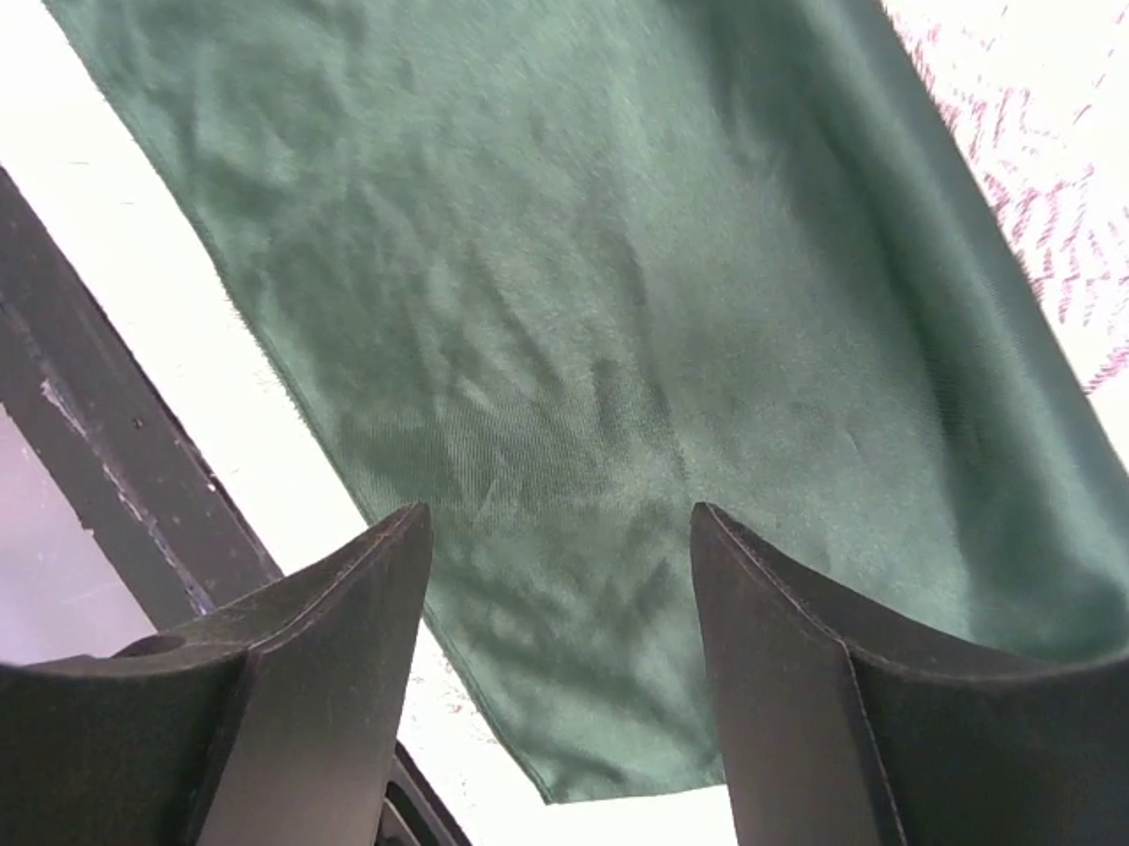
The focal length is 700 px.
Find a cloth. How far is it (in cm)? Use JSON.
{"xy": [583, 268], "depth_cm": 20.9}
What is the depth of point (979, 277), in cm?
16.6
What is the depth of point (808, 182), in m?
0.175
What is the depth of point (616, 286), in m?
0.207
